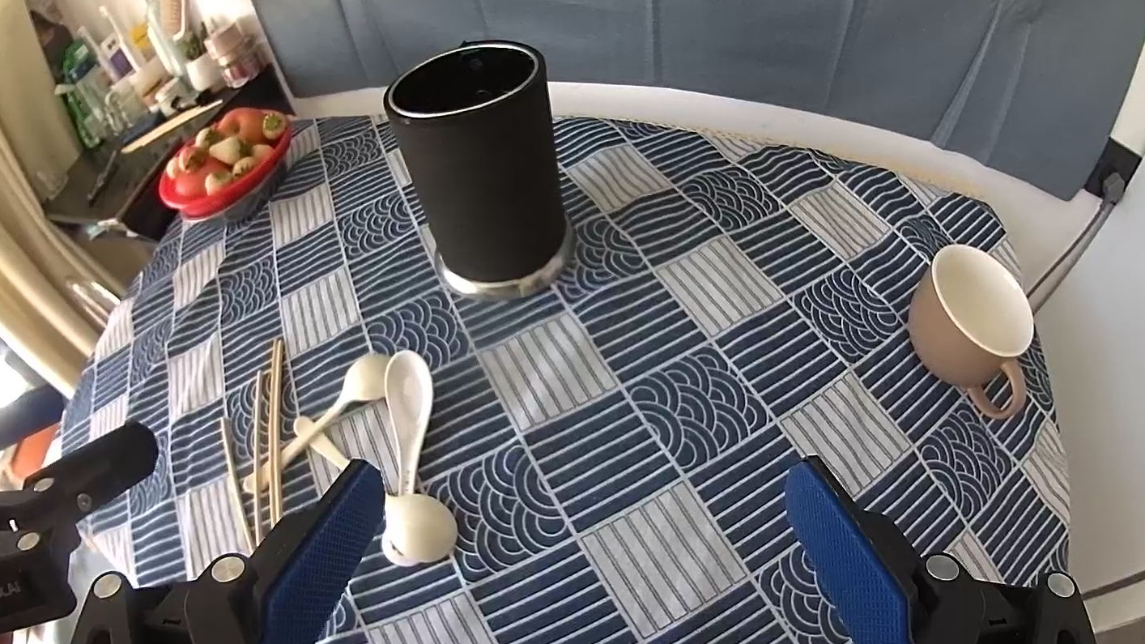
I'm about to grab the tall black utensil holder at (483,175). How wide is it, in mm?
Somewhere near 97 mm.
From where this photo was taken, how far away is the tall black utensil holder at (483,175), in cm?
It's about 29.3 cm away.
